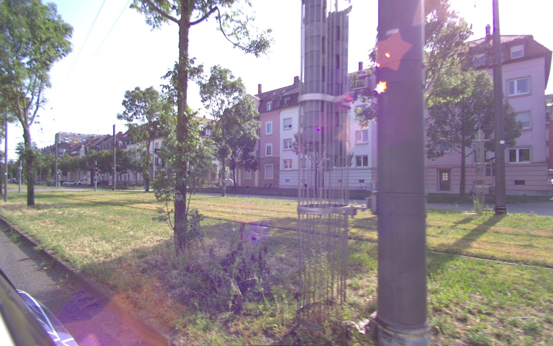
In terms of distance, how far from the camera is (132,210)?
12.3 meters

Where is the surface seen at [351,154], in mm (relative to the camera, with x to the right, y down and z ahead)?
(10162, -2138, 36894)

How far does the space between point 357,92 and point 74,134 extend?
130ft

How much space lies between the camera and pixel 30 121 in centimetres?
1349

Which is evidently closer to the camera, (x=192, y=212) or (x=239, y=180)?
(x=192, y=212)

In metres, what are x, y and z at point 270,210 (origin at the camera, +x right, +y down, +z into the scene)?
(-0.06, 1.57, 12.11)

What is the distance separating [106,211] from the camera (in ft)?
37.2

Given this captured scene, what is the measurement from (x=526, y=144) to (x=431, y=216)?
932 inches

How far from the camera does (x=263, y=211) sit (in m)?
11.7

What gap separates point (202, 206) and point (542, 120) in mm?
29800

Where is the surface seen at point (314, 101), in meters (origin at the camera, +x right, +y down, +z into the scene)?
(0.35, -0.56, 2.35)

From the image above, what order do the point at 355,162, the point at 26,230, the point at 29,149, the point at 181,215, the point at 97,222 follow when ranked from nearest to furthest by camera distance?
the point at 26,230 < the point at 97,222 < the point at 181,215 < the point at 29,149 < the point at 355,162

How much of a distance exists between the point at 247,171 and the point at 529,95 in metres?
31.1

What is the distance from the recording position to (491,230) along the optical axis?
7.19 m

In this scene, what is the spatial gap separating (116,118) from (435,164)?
33777 mm

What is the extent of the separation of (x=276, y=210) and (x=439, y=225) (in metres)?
5.97

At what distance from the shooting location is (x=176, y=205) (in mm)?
14635

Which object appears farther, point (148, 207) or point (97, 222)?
point (148, 207)

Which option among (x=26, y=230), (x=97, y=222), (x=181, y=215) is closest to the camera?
(x=26, y=230)

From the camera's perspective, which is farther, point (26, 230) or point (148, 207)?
point (148, 207)

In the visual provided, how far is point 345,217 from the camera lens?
31.9 ft

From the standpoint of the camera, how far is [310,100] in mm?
2362

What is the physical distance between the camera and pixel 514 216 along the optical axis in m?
10.2
